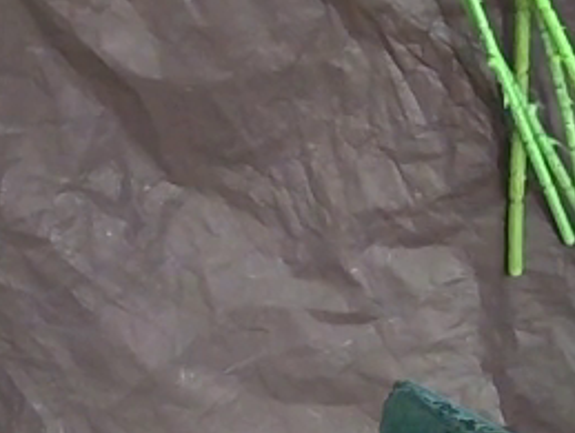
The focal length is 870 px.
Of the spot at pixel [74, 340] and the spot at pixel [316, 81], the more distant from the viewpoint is the spot at pixel [316, 81].
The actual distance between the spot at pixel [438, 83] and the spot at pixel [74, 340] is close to 8.0 inches.
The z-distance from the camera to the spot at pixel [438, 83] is 16.2 inches.
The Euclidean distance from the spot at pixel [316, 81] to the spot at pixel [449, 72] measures 2.6 inches.
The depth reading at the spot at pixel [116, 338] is 12.9 inches.
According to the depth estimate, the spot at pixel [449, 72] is 16.3 inches from the camera.
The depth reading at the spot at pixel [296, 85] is 14.9 inches.
